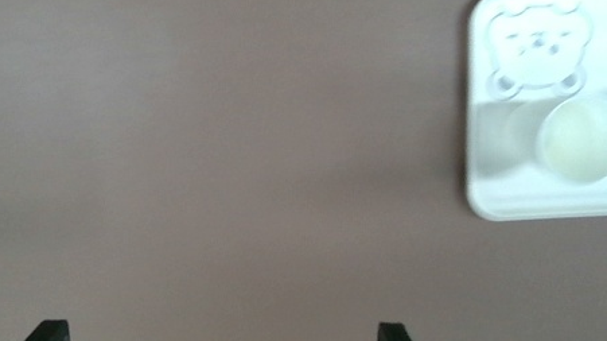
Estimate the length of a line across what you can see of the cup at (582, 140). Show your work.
Physical size: about 7.9 cm
Edges: (582, 97), (582, 182)
Size in the image = 182 - 97 = 85 px
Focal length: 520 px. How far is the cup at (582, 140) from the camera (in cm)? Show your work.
Distance from the camera = focal length * physical size / size in the image = 520 * 7.9 / 85 = 48.3 cm
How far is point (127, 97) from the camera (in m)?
0.50
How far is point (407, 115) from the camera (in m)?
0.51
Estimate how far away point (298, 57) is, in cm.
49.9
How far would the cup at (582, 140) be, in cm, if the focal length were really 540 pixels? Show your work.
Distance from the camera = focal length * physical size / size in the image = 540 * 7.9 / 85 = 50.2 cm
